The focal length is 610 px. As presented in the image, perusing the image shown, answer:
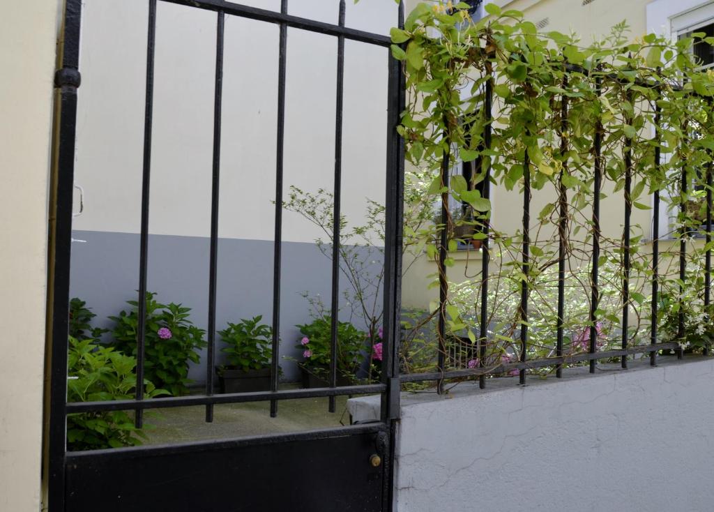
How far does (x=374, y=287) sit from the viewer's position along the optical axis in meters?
6.79

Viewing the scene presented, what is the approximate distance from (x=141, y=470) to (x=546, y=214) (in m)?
1.76

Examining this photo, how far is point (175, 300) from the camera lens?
6.11m

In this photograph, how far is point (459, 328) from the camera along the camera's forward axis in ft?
7.06

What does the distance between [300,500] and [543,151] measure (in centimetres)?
156

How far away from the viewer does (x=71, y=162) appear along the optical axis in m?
1.56

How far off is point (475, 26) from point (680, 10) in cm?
407

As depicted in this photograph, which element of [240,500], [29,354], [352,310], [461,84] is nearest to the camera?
[29,354]

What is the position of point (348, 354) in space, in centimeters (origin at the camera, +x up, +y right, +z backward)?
(-97, -9, -603)

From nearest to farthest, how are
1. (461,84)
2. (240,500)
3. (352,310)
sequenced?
(240,500) → (461,84) → (352,310)

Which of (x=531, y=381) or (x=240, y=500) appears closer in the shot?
(x=240, y=500)

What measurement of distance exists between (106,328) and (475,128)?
470 centimetres

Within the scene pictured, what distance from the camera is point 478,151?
2.29 meters

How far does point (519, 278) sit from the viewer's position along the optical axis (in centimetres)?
231

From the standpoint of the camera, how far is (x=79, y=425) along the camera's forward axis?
2146 millimetres

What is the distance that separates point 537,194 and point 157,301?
152 inches

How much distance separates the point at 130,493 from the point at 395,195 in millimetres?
1203

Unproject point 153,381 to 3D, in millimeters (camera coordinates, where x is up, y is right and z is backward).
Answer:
(-1106, -1796, -5363)

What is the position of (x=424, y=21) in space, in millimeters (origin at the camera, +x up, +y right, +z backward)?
(780, 224, -2023)

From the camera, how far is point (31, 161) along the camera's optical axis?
1.46m

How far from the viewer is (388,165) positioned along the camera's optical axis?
208 centimetres

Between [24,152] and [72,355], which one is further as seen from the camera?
[72,355]
